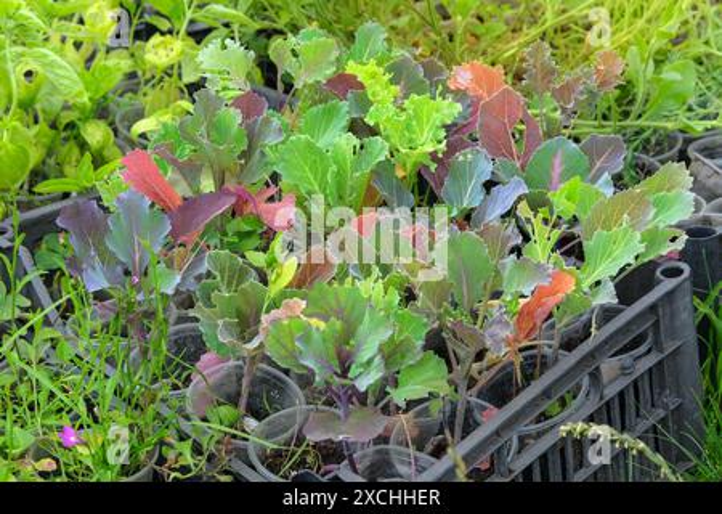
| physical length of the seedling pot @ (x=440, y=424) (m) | 0.09 |
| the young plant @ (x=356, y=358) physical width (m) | 0.13 |
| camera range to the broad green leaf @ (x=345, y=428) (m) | 1.44 |
